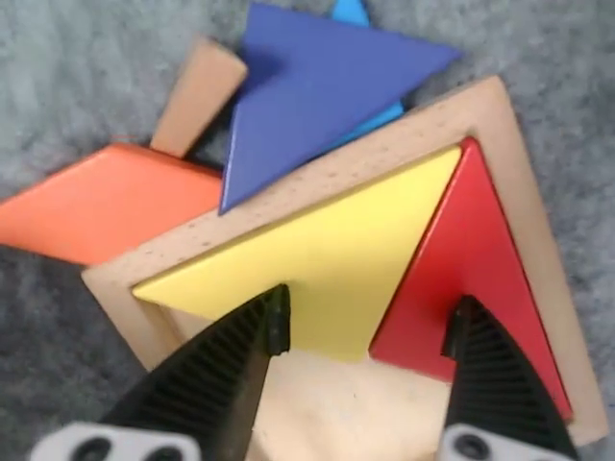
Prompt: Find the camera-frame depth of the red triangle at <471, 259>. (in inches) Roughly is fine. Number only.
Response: 5

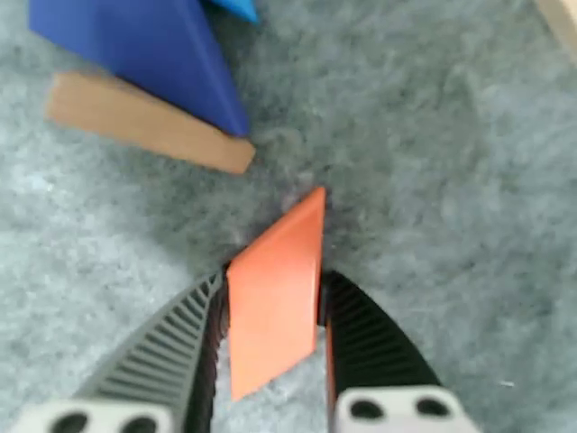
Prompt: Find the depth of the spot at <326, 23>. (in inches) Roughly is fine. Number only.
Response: 4

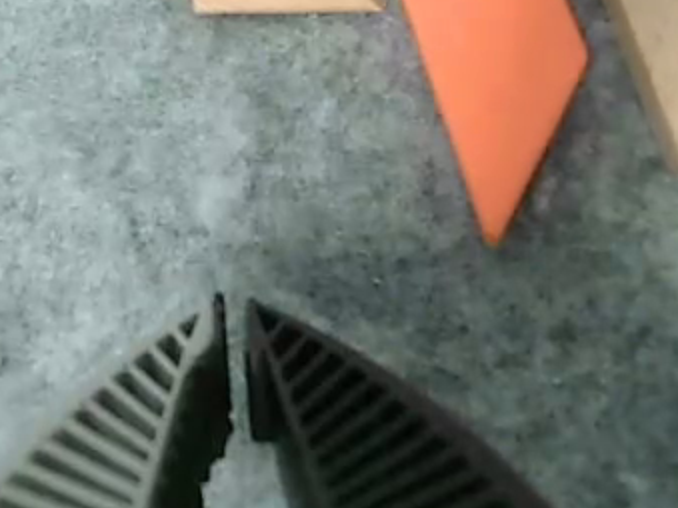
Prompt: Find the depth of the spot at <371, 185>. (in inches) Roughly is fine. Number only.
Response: 6

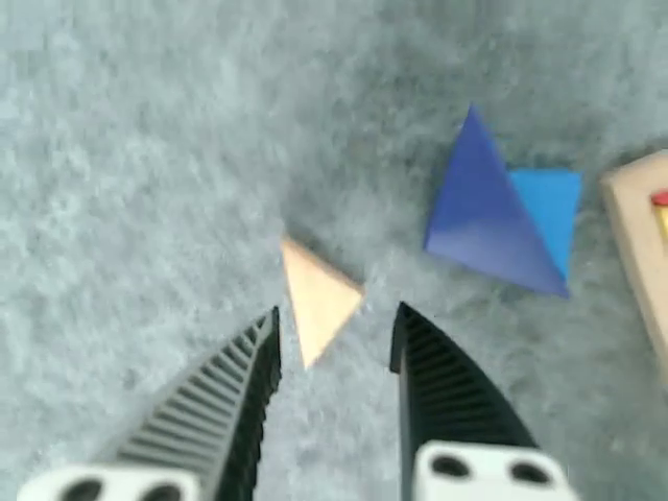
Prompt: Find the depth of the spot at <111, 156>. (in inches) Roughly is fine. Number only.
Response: 6

